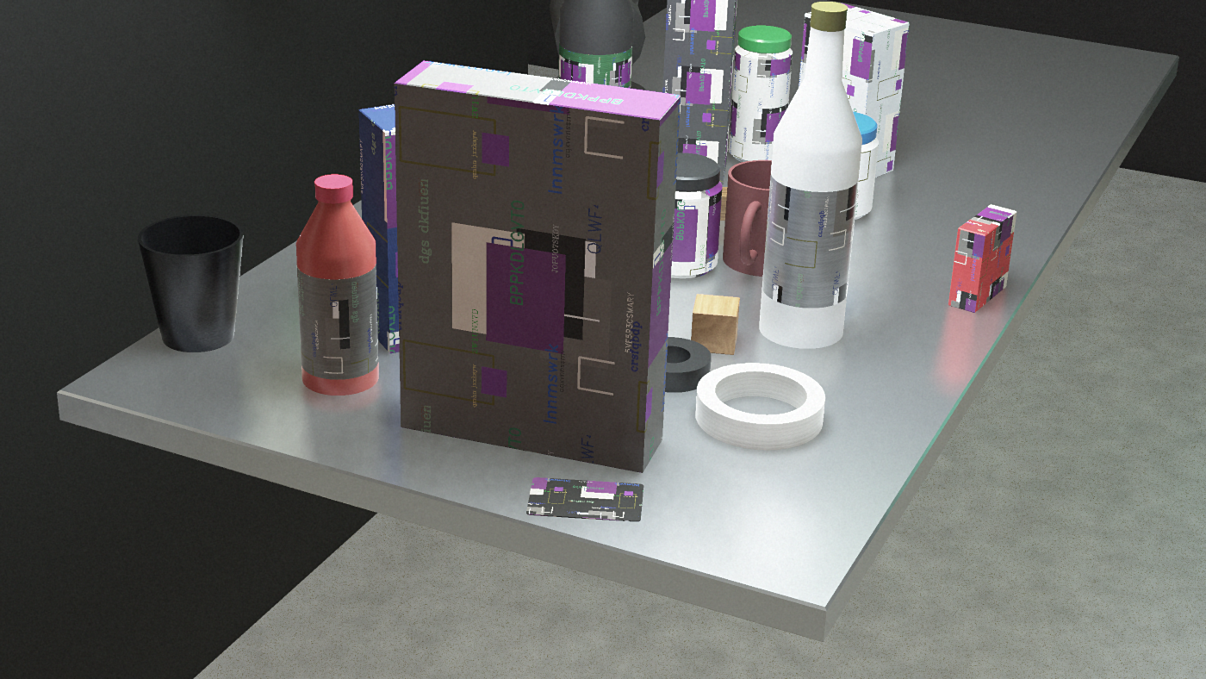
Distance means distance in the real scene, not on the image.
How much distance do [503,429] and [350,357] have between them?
0.15 m

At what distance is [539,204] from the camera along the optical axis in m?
1.39

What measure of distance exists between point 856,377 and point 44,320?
887mm

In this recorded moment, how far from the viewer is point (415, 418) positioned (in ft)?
4.93

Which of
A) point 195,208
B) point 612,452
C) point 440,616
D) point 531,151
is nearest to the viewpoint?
point 531,151

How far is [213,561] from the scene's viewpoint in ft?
7.82

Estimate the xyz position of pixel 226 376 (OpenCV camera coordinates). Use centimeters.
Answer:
(-31.8, 3.2, 158.0)

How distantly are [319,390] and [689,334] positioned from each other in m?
0.34

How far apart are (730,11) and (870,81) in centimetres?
17.1

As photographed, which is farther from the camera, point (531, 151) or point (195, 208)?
point (195, 208)

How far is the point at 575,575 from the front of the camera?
2.64 metres

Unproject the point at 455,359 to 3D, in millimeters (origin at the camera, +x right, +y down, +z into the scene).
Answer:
(-116, 16, 1467)

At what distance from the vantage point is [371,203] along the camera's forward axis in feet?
5.23

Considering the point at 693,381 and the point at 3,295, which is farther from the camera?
the point at 3,295

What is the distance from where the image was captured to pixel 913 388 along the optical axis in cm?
160.1

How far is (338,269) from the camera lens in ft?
4.94

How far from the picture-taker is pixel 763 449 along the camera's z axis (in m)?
1.50
